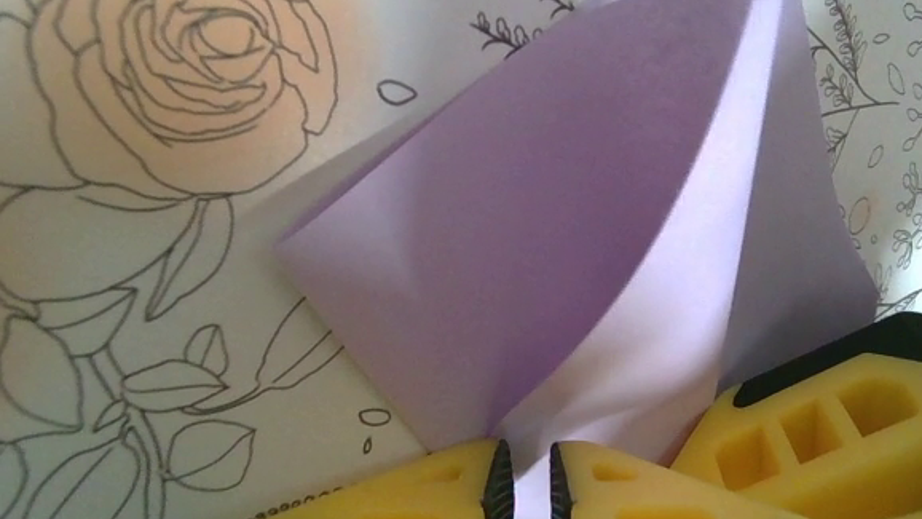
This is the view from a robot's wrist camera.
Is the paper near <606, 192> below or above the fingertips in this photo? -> Above.
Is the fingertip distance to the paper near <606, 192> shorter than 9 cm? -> Yes.
